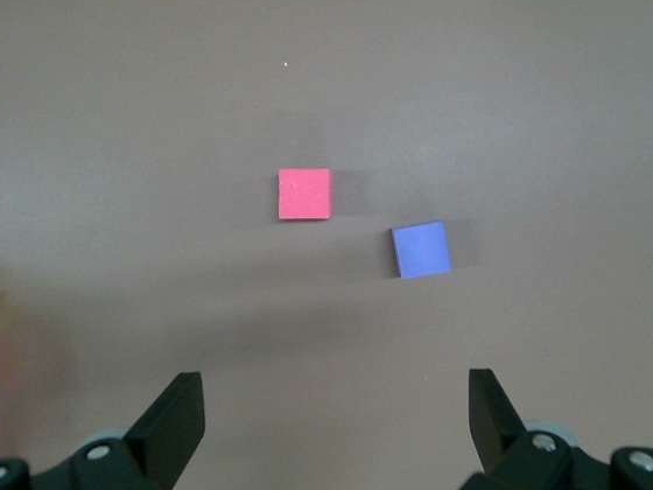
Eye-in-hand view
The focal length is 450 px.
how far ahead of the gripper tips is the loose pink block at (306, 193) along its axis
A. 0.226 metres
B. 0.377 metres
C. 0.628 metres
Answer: B.
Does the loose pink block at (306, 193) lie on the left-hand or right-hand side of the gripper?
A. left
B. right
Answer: A.
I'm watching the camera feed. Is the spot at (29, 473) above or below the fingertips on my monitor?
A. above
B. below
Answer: B.
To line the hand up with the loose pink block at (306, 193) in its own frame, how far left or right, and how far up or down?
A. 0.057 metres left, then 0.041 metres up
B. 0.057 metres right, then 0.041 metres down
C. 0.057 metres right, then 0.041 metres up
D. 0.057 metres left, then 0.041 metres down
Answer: A.
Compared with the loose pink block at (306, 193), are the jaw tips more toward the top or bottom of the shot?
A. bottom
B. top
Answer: A.
